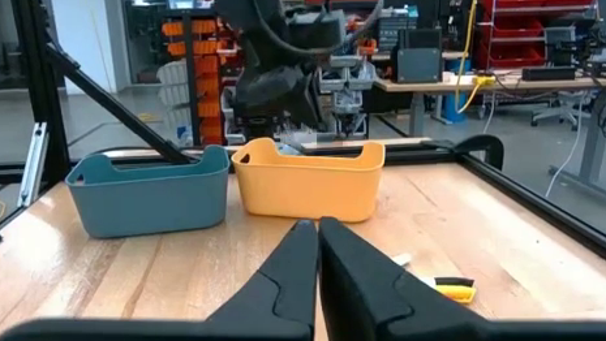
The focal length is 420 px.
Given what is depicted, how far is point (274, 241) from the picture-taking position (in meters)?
0.516

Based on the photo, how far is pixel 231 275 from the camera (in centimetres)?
44.6

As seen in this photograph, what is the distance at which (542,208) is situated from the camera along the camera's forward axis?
0.579 meters

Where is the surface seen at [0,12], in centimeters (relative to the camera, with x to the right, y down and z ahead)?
(-359.5, -188.2, 467.6)

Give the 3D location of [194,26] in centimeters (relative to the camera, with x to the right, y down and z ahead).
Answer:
(-68.6, -91.0, 259.7)

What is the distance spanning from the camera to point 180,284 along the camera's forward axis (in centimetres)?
42.7

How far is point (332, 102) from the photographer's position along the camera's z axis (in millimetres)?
2338

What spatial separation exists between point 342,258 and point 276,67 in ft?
1.359

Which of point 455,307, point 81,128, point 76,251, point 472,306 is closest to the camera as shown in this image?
point 455,307

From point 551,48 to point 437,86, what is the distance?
73.78 inches

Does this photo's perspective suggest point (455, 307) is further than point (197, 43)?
No

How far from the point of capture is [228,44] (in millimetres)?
2489

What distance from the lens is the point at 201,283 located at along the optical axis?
0.430 meters

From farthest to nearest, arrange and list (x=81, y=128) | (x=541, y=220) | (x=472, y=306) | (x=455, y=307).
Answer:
1. (x=81, y=128)
2. (x=541, y=220)
3. (x=472, y=306)
4. (x=455, y=307)

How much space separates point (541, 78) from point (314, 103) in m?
2.406

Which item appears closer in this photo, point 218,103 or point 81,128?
point 218,103

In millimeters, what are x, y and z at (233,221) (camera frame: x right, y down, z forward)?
(-95, 70, 570)

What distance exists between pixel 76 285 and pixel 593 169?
10.458 feet

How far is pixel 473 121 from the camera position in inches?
149.64

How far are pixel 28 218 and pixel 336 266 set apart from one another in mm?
653

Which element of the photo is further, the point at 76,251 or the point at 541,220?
the point at 541,220

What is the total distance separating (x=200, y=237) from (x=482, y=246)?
33.8 centimetres

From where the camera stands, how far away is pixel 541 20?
368.7 centimetres
